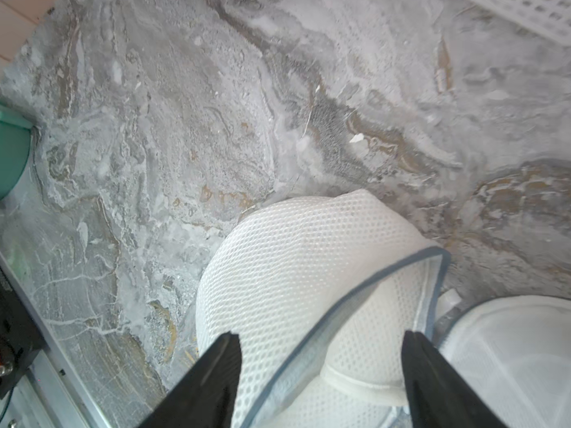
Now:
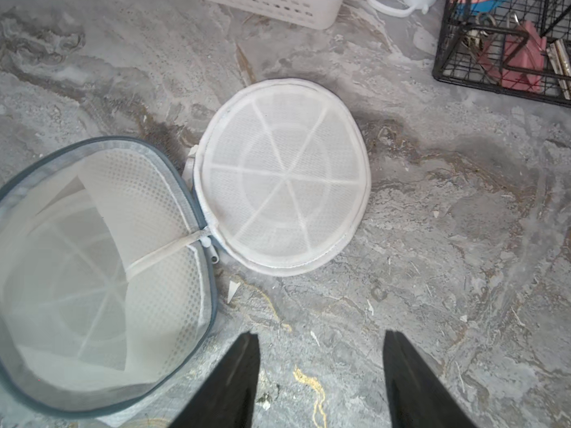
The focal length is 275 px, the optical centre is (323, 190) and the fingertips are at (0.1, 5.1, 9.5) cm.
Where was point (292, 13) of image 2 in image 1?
[541, 16]
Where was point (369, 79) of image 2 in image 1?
out of view
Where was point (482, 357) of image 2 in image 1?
out of view
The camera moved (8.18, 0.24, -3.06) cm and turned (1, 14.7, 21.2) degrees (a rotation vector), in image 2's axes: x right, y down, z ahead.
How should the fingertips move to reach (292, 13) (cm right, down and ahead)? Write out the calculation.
In image 1: (541, 16)
Lens distortion: small
With the camera's turn undone = (541, 16) rotated by (-1, -14.7, -21.2) degrees = (381, -4)
Parallax in x = 381 − 292 = 89 px
Pixels from centre = 381 − 323 = 58 px
Depth = (focal length × move right − pixels from centre × move ahead) ÷ parallax = (275 × 8.18 − 58 × (-3.06)) ÷ 89 = (2249.5 − (-177.48)) ÷ 89 = 2426.98 ÷ 89 = 27.3 cm
Right of the camera ≈ -3.1 cm
Down from the camera ≈ -16.4 cm
Offset = (right, down, depth) − fingertips = (-3.1, -16.4, 27.3) − (0.1, 5.1, 9.5) = (-3.2, -21.5, 17.8) cm
Would the fingertips close on that exact spot? no
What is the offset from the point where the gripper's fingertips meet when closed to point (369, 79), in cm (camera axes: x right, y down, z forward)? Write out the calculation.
In image 1: out of view, so can't triangulate
Depth by eye ≈ 28.1 cm
Right of the camera ≈ 4.7 cm
Down from the camera ≈ -10.6 cm
Offset = (right, down, depth) − fingertips = (4.7, -10.6, 28.1) − (0.1, 5.1, 9.5) = (4.6, -15.7, 18.6) cm
Would the fingertips close on that exact spot? no
